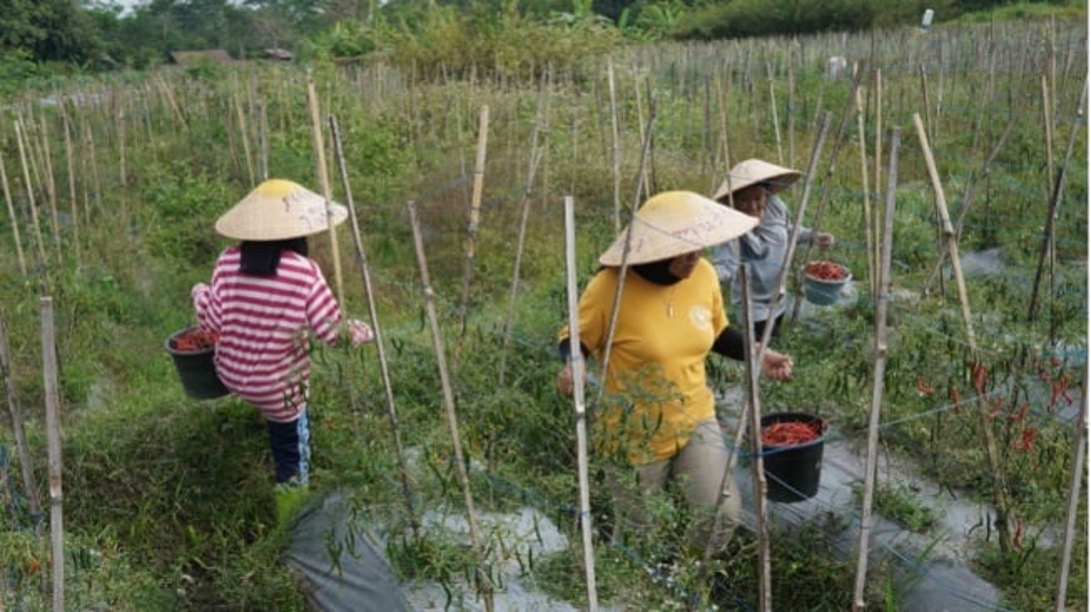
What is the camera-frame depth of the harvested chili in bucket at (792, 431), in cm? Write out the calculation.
Edges: (761, 432), (823, 432)
Actual span across the line of sight ≈ 17.1 cm
Apparent span = 823 − 761 = 62 px
Focal length ≈ 970 px
Depth = focal length × actual span / apparent span = 970 × 17.1 / 62 = 267.5 cm
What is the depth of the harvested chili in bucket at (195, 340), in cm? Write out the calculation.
Edges: (171, 342), (214, 338)
Actual span across the line of sight ≈ 14.1 cm
Apparent span = √((214 − 171)² + (342 − 338)²) = 43 px
Depth = focal length × actual span / apparent span = 970 × 14.1 / 43 = 318.1 cm
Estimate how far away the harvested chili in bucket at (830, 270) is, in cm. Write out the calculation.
Edges: (803, 270), (850, 272)
Actual span across the line of sight ≈ 18.4 cm
Apparent span = √((850 − 803)² + (272 − 270)²) = 47 px
Depth = focal length × actual span / apparent span = 970 × 18.4 / 47 = 379.7 cm
